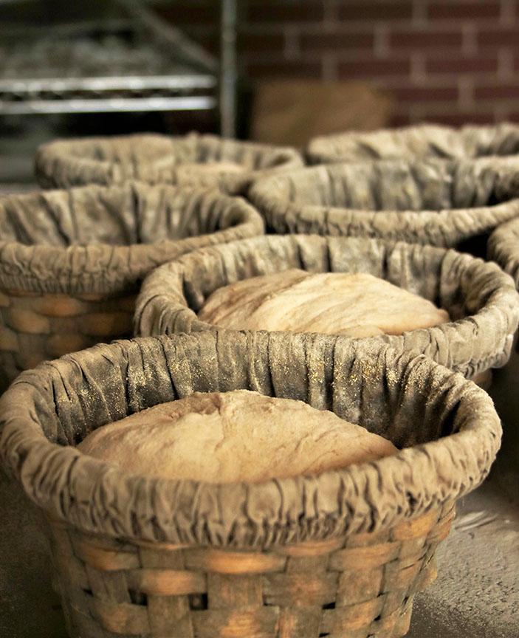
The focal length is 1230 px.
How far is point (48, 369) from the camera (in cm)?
73.2
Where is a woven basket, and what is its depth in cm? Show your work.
Location: (159, 162)
Endpoints: (35, 162), (301, 159)
Span in the image = √((301 − 35)² + (162 − 159)²) = 266 px
Real span ≈ 24.4 cm
Distance = focal length × real span ÷ span in the image = 1230 × 24.4 ÷ 266 = 112.8 cm
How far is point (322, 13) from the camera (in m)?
1.568
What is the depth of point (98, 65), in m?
1.361
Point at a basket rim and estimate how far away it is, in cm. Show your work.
Location: (190, 140)
Endpoints: (35, 160), (300, 158)
Span in the image = √((300 − 35)² + (160 − 158)²) = 265 px
Real span ≈ 23.6 cm
Distance = focal length × real span ÷ span in the image = 1230 × 23.6 ÷ 265 = 109.5 cm
